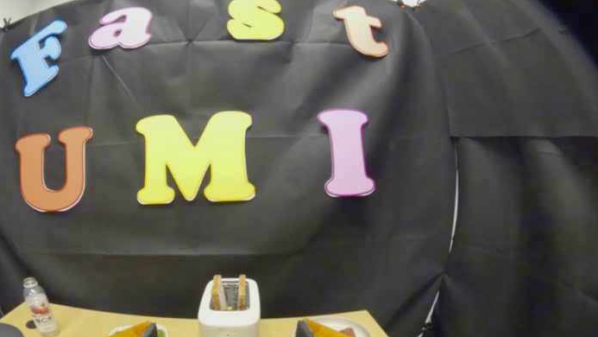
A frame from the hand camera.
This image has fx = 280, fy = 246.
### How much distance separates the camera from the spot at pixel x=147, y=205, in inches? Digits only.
28.4

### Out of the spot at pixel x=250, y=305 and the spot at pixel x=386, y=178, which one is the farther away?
spot at pixel x=386, y=178

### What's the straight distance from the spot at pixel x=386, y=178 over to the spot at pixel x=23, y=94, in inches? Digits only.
51.7

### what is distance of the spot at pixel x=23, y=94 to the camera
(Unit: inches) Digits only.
23.0

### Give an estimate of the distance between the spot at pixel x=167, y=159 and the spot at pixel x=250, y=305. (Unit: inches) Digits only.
21.1

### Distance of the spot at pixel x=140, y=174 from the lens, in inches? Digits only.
28.5

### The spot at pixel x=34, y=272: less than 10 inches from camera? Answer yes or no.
no

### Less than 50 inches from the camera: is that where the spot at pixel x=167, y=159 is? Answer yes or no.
yes

